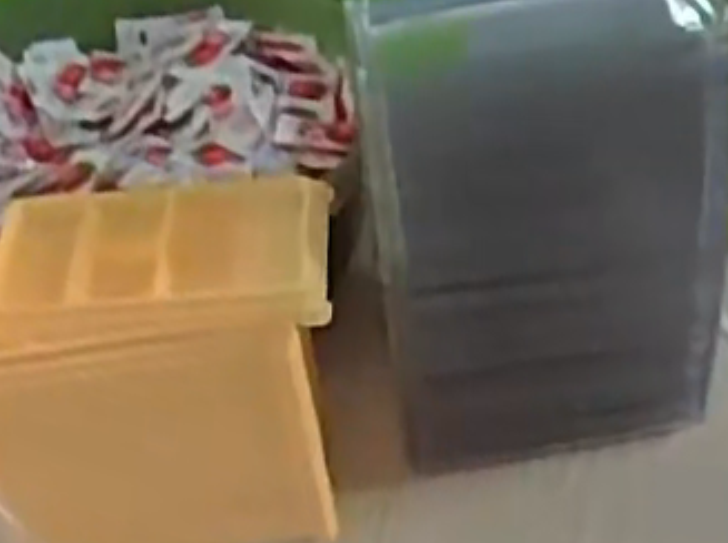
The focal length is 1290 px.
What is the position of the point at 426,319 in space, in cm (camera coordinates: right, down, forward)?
(2.6, 2.0, 53.5)

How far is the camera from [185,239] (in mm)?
531

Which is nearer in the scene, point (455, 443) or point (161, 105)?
point (455, 443)

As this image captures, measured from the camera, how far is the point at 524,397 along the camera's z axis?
0.566 m

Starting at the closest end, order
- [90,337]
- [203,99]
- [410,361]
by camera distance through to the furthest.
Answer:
[90,337], [410,361], [203,99]

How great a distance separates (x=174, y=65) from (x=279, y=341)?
327 mm

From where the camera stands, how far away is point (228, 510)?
55.8cm

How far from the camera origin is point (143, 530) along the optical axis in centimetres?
55.2

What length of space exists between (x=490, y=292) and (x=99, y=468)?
17.4 cm

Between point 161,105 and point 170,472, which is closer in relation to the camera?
point 170,472

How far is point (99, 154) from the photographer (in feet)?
2.390

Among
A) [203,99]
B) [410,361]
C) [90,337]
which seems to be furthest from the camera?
[203,99]

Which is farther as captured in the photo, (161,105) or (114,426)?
(161,105)

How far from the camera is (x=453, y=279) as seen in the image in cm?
52.2

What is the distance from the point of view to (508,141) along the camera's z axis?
1.694 feet

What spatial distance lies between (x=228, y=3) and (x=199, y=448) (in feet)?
1.189

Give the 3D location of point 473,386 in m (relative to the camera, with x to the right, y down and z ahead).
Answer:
(0.047, 0.049, 0.559)

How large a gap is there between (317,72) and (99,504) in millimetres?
311

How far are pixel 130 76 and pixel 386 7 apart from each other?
0.965 ft

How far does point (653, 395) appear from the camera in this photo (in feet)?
1.875

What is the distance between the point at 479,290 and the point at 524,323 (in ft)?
0.090

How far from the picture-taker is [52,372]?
502 mm

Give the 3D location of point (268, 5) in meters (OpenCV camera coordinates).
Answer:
(-0.060, -0.166, 0.796)
